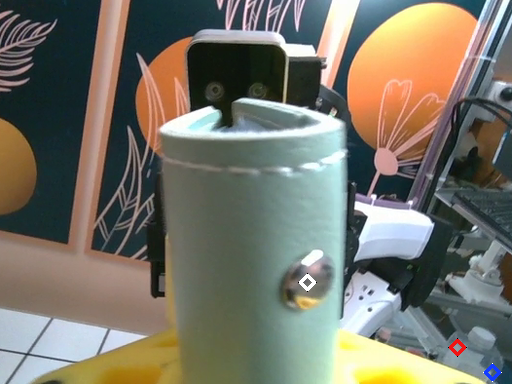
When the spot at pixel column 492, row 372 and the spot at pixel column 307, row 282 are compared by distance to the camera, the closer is the spot at pixel column 307, row 282.
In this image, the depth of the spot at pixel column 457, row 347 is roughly 726 millimetres.
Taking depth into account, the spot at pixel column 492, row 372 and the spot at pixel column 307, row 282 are 846 millimetres apart.
